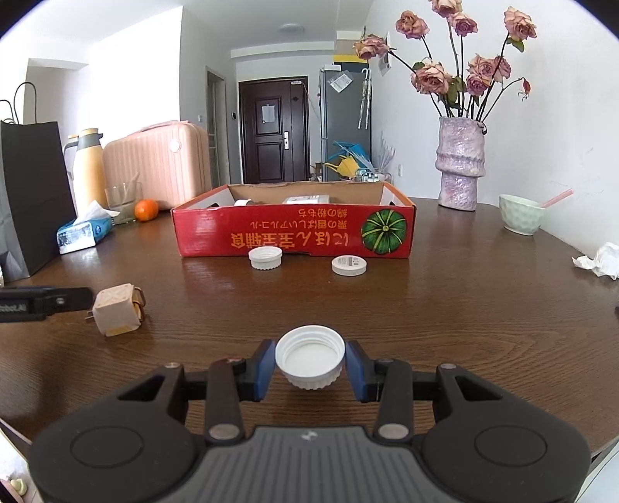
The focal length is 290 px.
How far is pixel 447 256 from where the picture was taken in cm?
36.4

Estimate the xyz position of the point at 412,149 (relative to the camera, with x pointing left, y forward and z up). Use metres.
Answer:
(-0.635, 1.578, 0.809)

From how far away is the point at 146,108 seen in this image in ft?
7.275

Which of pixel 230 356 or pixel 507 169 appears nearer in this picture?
pixel 230 356

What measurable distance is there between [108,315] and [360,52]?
0.627 metres

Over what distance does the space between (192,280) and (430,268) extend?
0.931 feet

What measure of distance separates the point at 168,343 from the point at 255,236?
187 millimetres

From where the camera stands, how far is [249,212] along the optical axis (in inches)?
13.48

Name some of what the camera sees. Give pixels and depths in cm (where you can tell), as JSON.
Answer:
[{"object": "pale green bowl", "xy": [520, 217], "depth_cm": 45.0}, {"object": "red cardboard box", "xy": [294, 236], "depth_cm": 35.4}, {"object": "tissue pack", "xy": [83, 230], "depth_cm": 44.9}, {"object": "crumpled tissue", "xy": [600, 261]}, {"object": "white bottle cap", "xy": [310, 356], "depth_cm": 14.0}]

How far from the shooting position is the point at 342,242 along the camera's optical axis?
0.353m

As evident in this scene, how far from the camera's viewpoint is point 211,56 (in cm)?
276.7

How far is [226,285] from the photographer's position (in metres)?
0.304

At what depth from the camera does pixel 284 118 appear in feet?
13.950

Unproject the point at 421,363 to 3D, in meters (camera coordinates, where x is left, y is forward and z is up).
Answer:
(-0.079, 0.188, -0.059)

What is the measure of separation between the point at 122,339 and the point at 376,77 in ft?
9.677

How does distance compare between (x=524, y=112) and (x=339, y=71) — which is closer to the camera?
(x=524, y=112)

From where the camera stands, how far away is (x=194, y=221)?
1.159 ft

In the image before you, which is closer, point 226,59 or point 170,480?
point 170,480
